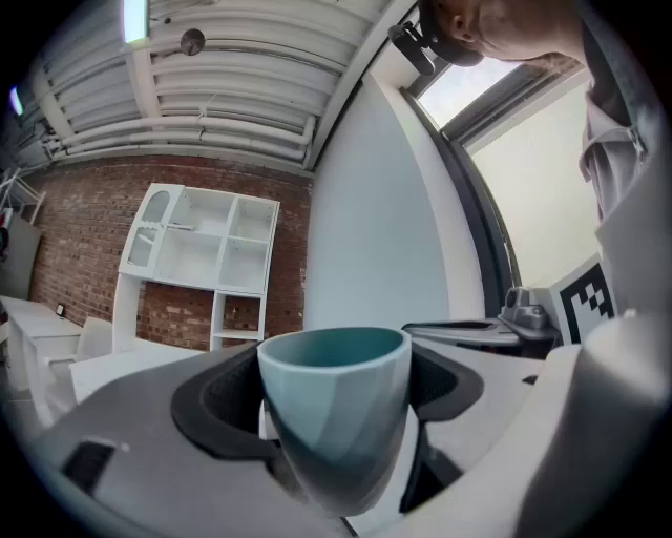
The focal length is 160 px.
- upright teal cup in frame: yes
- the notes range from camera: not in the image
